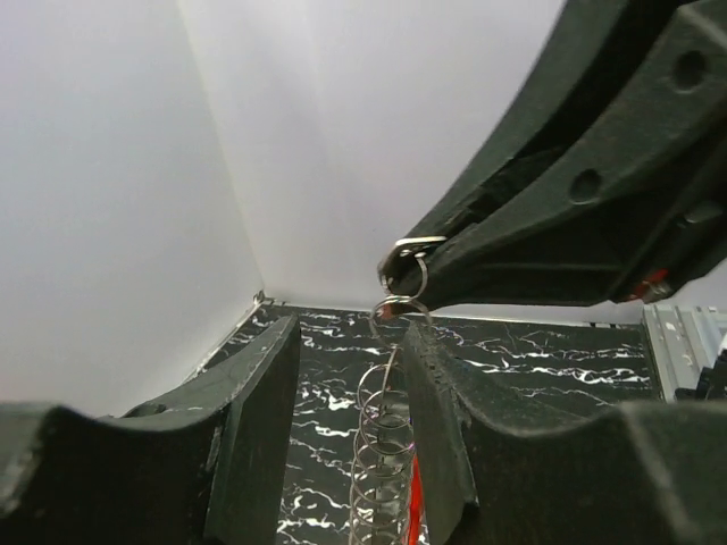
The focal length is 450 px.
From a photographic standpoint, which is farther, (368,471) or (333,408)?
(333,408)

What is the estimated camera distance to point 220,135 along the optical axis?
0.847 m

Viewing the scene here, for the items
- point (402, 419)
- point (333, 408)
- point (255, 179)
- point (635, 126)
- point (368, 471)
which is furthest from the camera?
point (255, 179)

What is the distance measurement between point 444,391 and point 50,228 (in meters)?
0.670

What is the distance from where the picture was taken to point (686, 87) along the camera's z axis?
93mm

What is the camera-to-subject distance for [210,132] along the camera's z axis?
83.8 centimetres

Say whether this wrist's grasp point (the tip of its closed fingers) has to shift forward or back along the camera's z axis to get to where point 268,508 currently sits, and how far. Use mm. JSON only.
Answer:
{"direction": "back", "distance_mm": 51}

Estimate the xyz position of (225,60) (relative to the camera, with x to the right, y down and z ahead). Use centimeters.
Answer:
(-22.3, -36.9, 75.9)

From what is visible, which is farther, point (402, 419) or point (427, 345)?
point (402, 419)

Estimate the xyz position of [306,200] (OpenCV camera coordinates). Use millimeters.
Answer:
(-93, -143, 847)

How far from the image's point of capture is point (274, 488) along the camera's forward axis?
4.11 inches

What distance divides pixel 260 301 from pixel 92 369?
0.399 metres

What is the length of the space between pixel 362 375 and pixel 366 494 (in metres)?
0.219

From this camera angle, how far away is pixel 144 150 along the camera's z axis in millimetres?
716

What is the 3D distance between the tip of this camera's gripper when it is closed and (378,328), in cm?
65.2

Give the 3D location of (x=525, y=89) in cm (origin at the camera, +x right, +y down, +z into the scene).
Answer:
(5.2, -5.7, 13.4)

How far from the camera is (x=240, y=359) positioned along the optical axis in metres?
0.105

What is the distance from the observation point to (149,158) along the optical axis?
2.373ft

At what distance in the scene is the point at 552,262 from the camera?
0.146 m

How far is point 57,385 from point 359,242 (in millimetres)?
528

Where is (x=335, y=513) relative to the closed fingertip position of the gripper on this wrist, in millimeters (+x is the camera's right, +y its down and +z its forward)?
(-21, 256, 360)

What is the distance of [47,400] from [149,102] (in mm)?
471

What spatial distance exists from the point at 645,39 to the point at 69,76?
706 mm

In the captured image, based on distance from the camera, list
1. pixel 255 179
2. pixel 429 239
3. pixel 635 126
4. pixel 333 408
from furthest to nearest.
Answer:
1. pixel 255 179
2. pixel 333 408
3. pixel 429 239
4. pixel 635 126

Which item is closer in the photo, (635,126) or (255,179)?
(635,126)

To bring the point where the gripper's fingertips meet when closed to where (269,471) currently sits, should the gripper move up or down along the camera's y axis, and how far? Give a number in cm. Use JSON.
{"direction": "down", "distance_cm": 2.5}

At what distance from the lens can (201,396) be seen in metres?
0.082
